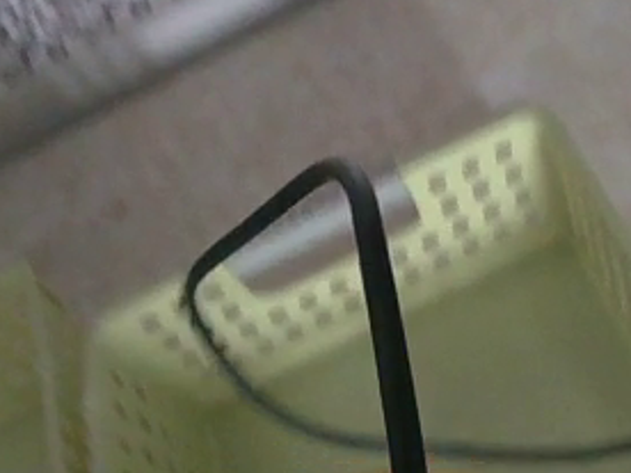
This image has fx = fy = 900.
Hey, which is nearer the camera, the spot at pixel (622,51) or the spot at pixel (421,163)? -> the spot at pixel (421,163)
Relative to the camera, is the spot at pixel (481,321) nearer than the spot at pixel (28,378)? -> yes
camera-to-spot at pixel (88,83) minus camera-to-spot at pixel (293,289)? No need to be exact. -> 203 millimetres
Could you estimate how far the spot at pixel (501,218) is from the camera? No need to be exact. -> 383 millimetres
